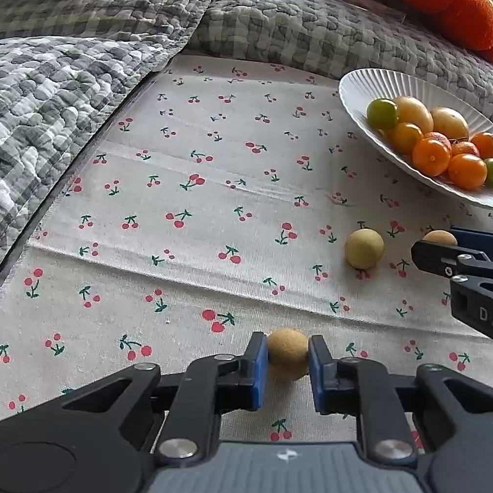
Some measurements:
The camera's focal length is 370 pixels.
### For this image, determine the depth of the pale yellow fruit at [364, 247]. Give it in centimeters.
The camera is 22.4 cm from the pale yellow fruit at [364, 247].

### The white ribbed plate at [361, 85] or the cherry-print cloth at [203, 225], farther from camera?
The white ribbed plate, by depth.

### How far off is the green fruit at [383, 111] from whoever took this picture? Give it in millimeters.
It's roughly 284 mm from the lens.

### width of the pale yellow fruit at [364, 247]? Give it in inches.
1.0 in

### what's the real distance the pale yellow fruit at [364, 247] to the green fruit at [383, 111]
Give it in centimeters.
I get 13.5 cm.

